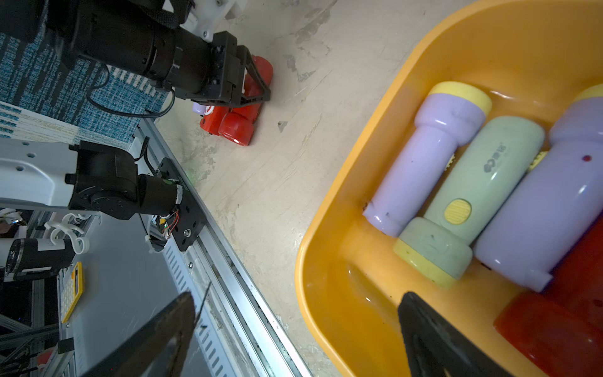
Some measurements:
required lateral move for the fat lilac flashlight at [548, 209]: right
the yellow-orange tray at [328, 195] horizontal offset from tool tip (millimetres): right 24
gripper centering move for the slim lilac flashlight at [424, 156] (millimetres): right 101; up 32
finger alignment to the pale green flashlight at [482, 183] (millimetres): right 127; up 25
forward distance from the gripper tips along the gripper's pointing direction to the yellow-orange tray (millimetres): 86
